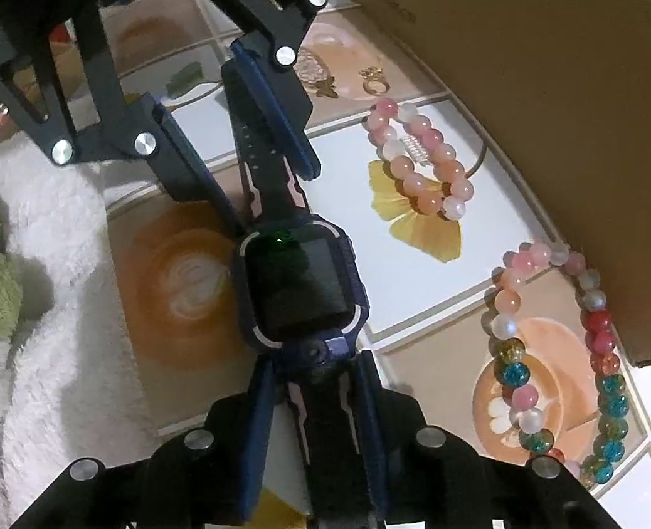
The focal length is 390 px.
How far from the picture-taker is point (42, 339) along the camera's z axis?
0.533ft

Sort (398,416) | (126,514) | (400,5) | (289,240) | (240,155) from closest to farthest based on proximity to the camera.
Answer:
(126,514) < (398,416) < (289,240) < (240,155) < (400,5)

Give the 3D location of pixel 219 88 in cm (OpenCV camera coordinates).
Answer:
(-5.3, -9.0, 17.6)

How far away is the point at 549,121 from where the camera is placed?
13.0cm

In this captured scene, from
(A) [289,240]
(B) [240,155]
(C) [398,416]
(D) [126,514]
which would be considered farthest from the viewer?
(B) [240,155]

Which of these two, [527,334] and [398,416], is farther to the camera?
[527,334]

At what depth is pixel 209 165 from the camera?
0.521 feet

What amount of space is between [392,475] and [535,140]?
0.469 ft

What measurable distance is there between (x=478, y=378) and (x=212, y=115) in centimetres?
16.2

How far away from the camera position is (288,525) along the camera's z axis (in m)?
0.10

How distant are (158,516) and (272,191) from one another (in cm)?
11.0

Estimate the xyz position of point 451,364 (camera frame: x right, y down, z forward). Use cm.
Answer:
(4.6, 3.6, 13.1)

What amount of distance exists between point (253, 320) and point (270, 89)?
0.259 feet

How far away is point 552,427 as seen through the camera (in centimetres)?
12.2

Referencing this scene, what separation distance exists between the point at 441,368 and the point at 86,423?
0.16 metres

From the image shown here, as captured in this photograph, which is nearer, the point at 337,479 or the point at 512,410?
the point at 337,479

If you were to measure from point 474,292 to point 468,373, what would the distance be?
31 mm

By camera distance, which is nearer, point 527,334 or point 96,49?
point 96,49

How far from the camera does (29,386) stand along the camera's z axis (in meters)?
0.15

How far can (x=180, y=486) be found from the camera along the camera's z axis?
6.1 centimetres

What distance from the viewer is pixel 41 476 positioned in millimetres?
133

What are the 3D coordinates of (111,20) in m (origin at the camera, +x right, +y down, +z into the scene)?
(-0.155, -0.181, 0.209)

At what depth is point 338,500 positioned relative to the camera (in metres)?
0.09
